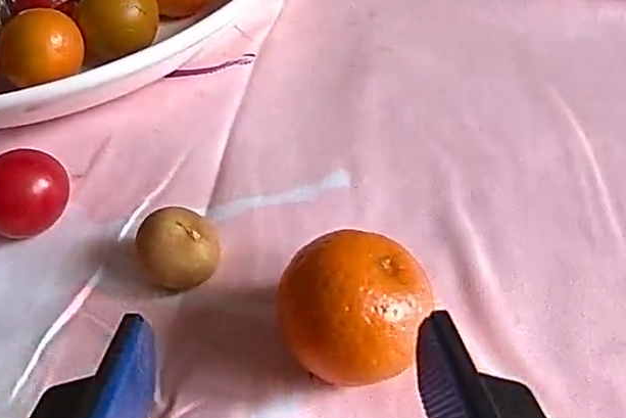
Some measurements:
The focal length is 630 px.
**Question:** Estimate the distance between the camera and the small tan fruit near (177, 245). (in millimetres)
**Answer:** 179 millimeters.

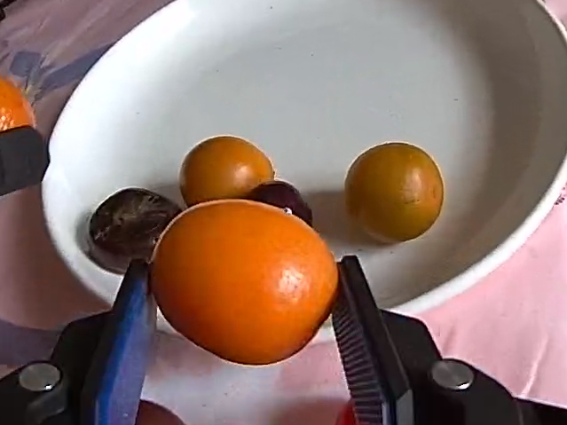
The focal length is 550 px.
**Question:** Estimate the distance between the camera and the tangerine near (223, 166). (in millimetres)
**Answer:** 219 millimeters.

